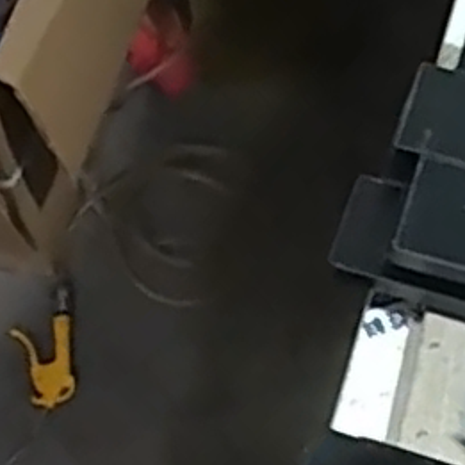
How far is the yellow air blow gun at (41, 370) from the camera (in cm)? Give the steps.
Edge pixels: (58, 279), (66, 404)
Real span ≈ 18.0 cm
Span in the image = √((66 - 58)² + (404 - 279)²) = 125 px
Focal length ≈ 1020 px
Distance from the camera = focal length × real span / span in the image = 1020 × 18.0 / 125 = 146.9 cm
